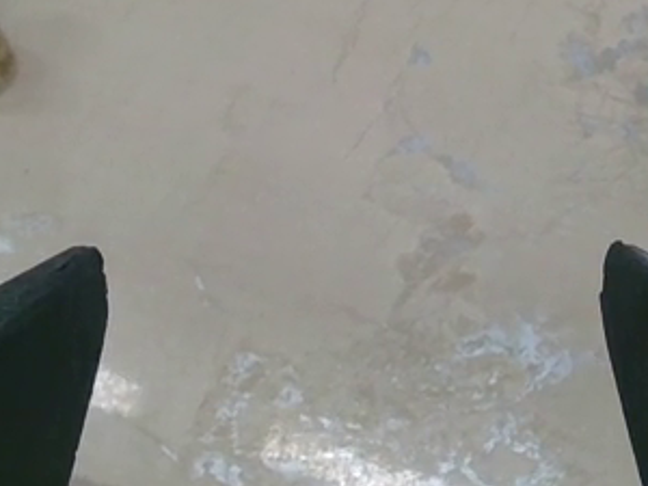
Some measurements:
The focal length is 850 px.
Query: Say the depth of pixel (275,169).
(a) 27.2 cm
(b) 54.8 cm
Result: b
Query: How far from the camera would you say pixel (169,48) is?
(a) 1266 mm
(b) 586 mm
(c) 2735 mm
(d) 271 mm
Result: b
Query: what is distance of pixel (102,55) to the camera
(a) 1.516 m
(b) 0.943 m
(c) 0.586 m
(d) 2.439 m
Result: c
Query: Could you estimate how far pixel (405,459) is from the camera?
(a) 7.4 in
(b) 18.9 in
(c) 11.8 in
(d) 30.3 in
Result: b
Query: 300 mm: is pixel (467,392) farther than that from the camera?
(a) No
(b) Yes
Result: b
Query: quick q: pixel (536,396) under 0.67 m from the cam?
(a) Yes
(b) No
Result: a
